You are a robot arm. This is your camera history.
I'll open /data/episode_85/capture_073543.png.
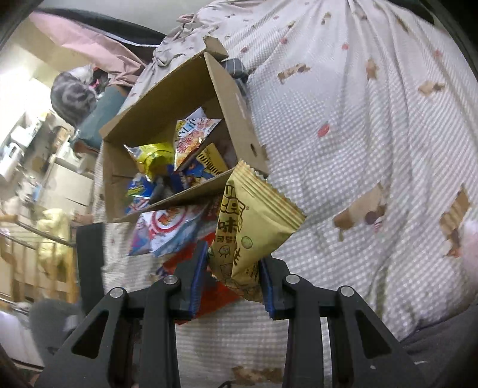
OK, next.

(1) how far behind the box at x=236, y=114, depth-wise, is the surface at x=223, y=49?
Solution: The distance from the camera to the surface at x=223, y=49 minus the distance to the box at x=236, y=114 comes out to 0.077 meters.
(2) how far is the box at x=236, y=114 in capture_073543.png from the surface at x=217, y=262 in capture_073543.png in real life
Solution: The estimated distance from the box at x=236, y=114 in capture_073543.png to the surface at x=217, y=262 in capture_073543.png is 0.174 meters.
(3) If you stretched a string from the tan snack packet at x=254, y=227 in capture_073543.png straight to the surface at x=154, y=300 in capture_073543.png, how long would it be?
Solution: In the real scene, the tan snack packet at x=254, y=227 in capture_073543.png and the surface at x=154, y=300 in capture_073543.png are separated by 0.052 meters, point to point.
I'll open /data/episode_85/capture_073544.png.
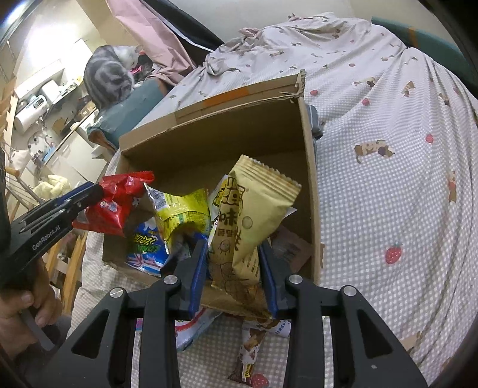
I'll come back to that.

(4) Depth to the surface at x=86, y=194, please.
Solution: The surface at x=86, y=194 is at a depth of 0.152 meters.
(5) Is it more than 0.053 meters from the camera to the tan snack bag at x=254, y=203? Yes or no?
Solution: yes
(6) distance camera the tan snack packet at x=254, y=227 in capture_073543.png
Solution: The photo places the tan snack packet at x=254, y=227 in capture_073543.png at a depth of 0.075 meters.
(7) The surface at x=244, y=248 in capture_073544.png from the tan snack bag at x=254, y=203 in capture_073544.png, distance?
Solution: The surface at x=244, y=248 in capture_073544.png and the tan snack bag at x=254, y=203 in capture_073544.png sit about 0.022 meters from each other.
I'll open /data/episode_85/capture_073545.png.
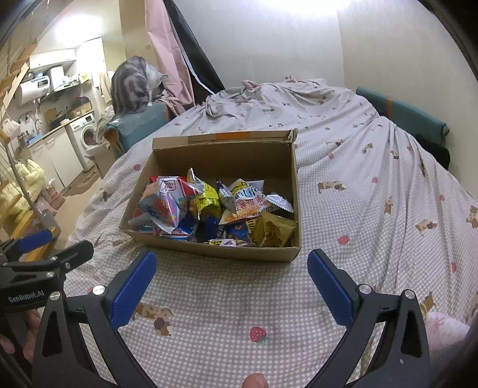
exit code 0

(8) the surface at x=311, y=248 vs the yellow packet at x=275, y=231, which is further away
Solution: Of the surface at x=311, y=248 and the yellow packet at x=275, y=231, the more distant from the viewpoint is the surface at x=311, y=248.
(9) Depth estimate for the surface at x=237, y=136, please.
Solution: The depth at the surface at x=237, y=136 is 0.483 meters.
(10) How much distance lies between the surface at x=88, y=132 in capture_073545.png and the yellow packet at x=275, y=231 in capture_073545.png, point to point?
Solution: Measured point to point, the surface at x=88, y=132 in capture_073545.png and the yellow packet at x=275, y=231 in capture_073545.png are 3.079 meters apart.
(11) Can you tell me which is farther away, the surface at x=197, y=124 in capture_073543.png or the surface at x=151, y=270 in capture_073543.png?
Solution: Between the surface at x=197, y=124 in capture_073543.png and the surface at x=151, y=270 in capture_073543.png, the more distant from the lens is the surface at x=151, y=270 in capture_073543.png.
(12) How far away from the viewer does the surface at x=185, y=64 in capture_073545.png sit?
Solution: Looking through the camera, the surface at x=185, y=64 in capture_073545.png is about 1.048 meters away.
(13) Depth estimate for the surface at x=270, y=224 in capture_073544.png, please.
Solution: The estimated depth of the surface at x=270, y=224 in capture_073544.png from the camera is 0.078 meters.
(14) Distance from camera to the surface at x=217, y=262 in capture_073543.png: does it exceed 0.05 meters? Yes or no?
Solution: yes
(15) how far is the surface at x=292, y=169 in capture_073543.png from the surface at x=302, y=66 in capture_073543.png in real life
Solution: Taking depth into account, the surface at x=302, y=66 in capture_073543.png and the surface at x=292, y=169 in capture_073543.png are 0.221 meters apart.
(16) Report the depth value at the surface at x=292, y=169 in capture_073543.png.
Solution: The z-distance from the camera to the surface at x=292, y=169 in capture_073543.png is 0.223 meters.
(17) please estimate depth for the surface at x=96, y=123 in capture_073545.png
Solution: The depth of the surface at x=96, y=123 in capture_073545.png is 2.186 meters.
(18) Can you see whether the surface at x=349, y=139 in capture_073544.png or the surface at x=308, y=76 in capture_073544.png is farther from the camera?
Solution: Comparing the surface at x=308, y=76 in capture_073544.png and the surface at x=349, y=139 in capture_073544.png, the more distant object is the surface at x=308, y=76 in capture_073544.png.
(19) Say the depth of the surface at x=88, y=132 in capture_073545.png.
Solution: Measured from the camera, the surface at x=88, y=132 in capture_073545.png is 2.052 meters away.
